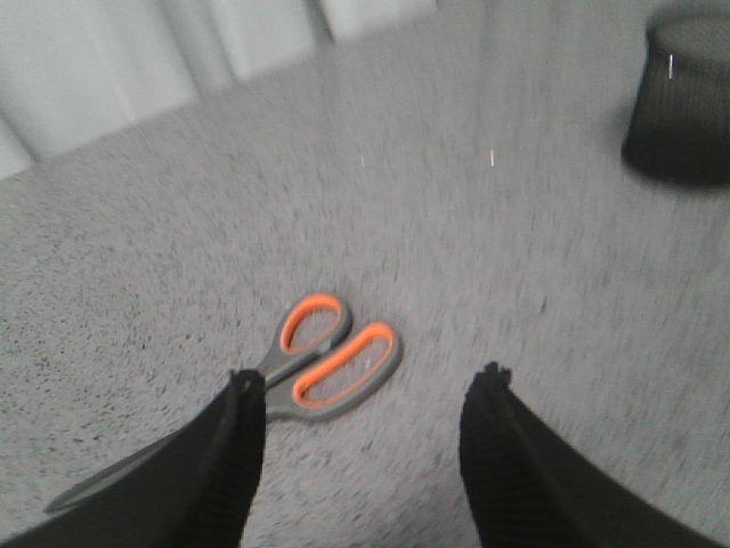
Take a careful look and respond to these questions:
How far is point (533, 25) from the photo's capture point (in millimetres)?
556

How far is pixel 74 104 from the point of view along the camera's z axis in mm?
501

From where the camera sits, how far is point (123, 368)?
33.6 cm

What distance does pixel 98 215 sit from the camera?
436 mm

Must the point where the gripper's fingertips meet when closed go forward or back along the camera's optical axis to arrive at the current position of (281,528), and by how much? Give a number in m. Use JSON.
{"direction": "forward", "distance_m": 0.146}

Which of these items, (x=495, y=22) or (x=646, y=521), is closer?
(x=646, y=521)

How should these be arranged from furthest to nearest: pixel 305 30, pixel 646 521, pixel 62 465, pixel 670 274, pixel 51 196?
pixel 305 30, pixel 51 196, pixel 670 274, pixel 62 465, pixel 646 521

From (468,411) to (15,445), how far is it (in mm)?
301

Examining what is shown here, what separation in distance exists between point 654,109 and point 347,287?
0.725 feet

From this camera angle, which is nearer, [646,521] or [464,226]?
[646,521]

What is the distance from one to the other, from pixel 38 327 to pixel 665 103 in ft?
1.370

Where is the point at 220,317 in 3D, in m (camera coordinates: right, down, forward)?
(-0.091, 0.042, 0.353)

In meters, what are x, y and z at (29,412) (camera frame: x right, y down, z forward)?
(-0.192, 0.092, 0.324)

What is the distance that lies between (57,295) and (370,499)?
25.7 cm

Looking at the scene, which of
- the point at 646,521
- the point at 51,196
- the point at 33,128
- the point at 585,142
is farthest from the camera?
the point at 33,128

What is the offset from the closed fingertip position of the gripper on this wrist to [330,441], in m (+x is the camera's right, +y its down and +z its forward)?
(-0.018, 0.064, 0.171)

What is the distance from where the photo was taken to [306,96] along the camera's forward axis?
1.702ft

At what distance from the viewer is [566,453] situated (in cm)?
8.3

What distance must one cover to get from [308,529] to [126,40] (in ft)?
1.351

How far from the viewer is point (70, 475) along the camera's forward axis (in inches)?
11.58

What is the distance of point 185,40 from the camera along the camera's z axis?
0.520m

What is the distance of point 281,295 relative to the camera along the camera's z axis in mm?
360

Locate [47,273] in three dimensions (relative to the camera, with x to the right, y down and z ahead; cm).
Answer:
(-22.5, 1.6, 40.0)

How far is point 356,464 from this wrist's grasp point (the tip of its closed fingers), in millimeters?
177

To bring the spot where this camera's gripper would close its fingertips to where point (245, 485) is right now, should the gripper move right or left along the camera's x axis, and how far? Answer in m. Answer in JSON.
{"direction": "left", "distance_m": 0.020}

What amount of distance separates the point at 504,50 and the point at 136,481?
0.530 metres

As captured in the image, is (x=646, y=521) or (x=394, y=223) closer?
(x=646, y=521)
